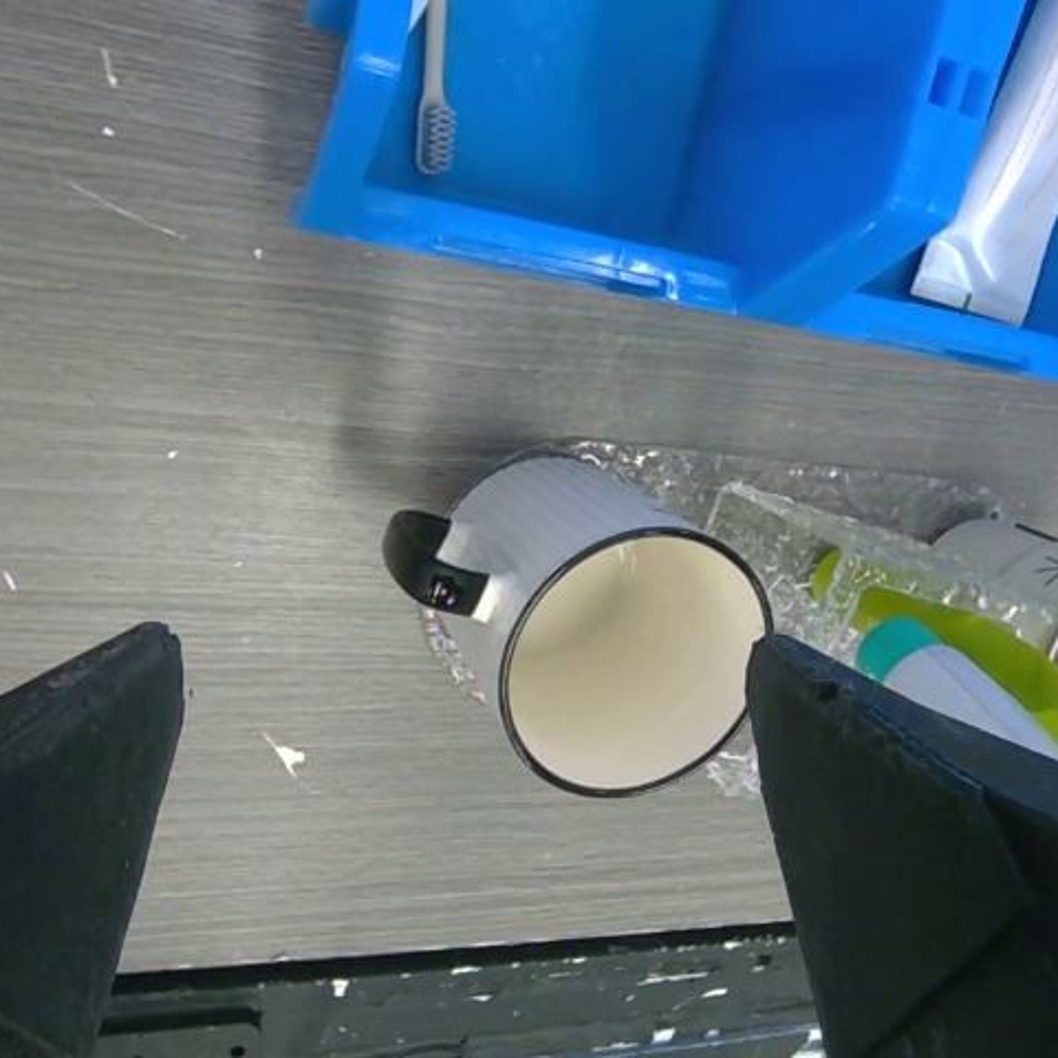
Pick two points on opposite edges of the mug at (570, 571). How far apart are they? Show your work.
Real size ≈ 11.9 cm
Opposite edges: (498, 470), (704, 759)
Size in the image = √((704 − 498)² + (759 − 470)²) = 355 px
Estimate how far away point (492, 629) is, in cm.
27.5
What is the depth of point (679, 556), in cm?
30.0
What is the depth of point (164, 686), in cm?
14.0
